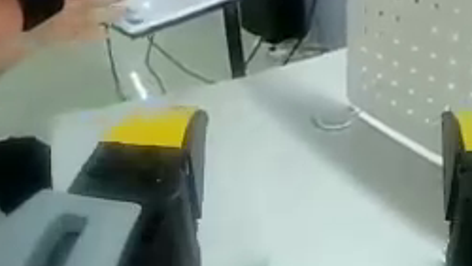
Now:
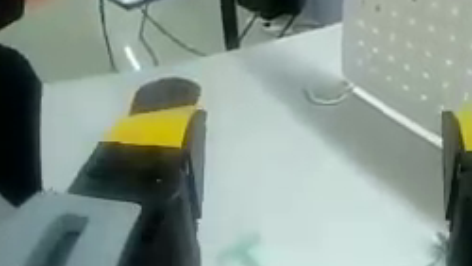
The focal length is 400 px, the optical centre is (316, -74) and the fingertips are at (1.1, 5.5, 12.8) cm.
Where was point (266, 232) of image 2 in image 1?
[275, 255]
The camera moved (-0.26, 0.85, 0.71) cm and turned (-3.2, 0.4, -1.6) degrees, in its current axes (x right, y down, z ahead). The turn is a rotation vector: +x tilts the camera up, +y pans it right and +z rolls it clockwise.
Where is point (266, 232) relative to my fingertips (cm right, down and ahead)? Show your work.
In image 1: (275, 255)
Lens distortion: too large to triangulate
Estimated depth ≈ 25.0 cm
Right of the camera ≈ -4.1 cm
Down from the camera ≈ 24.7 cm
Offset = (right, down, depth) - fingertips = (-4.1, 24.7, 25.0) - (1.1, 5.5, 12.8) = (-5.2, 19.2, 12.2) cm
Between the fingers? no
